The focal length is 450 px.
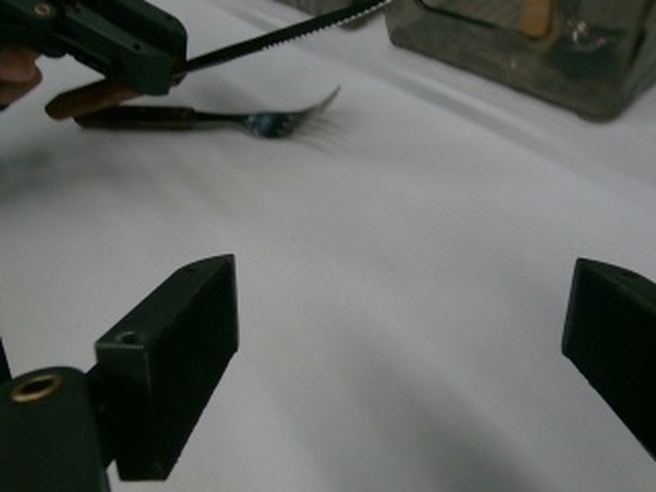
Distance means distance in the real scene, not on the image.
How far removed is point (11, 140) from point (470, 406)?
36.8 cm

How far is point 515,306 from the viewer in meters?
0.155

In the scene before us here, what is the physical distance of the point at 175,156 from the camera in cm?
27.0

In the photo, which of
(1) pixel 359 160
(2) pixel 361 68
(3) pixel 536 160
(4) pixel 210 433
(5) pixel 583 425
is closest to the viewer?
(5) pixel 583 425

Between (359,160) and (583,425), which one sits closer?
(583,425)

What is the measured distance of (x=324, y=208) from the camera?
21.0 cm

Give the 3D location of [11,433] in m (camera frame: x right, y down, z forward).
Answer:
(-0.036, 0.022, 0.053)

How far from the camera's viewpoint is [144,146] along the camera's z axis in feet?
0.939

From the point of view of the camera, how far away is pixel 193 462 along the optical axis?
0.156 meters

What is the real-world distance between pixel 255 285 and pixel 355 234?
4.9cm

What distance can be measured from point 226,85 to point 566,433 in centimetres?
28.0

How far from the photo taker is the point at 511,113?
212 millimetres

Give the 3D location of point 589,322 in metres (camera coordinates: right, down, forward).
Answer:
(0.053, 0.016, 0.086)

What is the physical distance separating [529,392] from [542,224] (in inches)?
2.69

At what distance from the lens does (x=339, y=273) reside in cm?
18.5

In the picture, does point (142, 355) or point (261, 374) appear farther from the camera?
point (261, 374)

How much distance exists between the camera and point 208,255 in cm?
21.4
